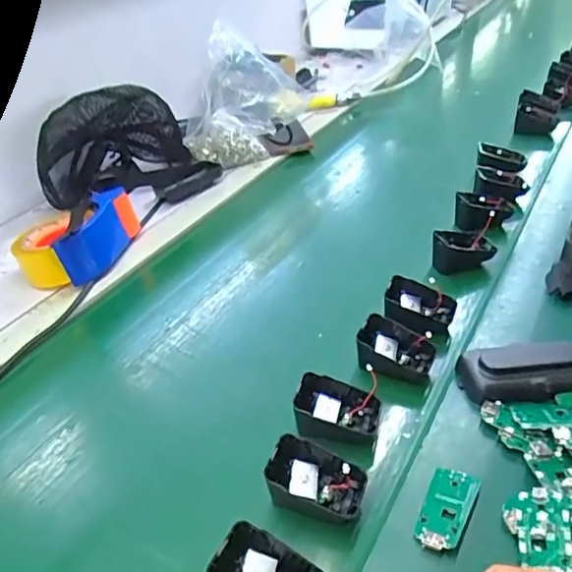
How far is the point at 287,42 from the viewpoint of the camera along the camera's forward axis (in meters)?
1.38

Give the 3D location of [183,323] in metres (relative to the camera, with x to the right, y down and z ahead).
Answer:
(-0.110, 0.041, 0.588)

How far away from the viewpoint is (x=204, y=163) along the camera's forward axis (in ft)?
2.95

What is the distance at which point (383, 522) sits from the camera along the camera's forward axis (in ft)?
1.25

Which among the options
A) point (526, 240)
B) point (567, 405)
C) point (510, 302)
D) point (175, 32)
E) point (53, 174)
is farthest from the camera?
point (175, 32)

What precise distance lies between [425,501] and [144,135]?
0.79m

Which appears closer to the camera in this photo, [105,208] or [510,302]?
[510,302]

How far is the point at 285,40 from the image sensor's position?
1.39m

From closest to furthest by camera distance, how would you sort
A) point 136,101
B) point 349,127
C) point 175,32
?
point 136,101
point 349,127
point 175,32

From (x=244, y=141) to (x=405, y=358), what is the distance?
1.801ft

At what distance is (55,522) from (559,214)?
669mm

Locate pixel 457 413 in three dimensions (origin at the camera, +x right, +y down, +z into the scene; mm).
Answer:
(141, 105, 451)

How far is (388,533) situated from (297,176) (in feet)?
2.40

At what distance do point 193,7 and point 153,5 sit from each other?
95 millimetres

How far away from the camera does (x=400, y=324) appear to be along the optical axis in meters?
0.51

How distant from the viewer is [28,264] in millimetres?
649

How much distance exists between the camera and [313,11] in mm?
1503

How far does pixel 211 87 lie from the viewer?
2.934 feet

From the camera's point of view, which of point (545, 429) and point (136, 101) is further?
point (136, 101)

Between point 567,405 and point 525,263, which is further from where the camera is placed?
point 525,263

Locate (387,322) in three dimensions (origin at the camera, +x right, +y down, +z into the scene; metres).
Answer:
(0.095, 0.034, 0.510)

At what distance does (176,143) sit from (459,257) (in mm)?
549

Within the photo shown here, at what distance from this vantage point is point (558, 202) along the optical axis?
0.71m
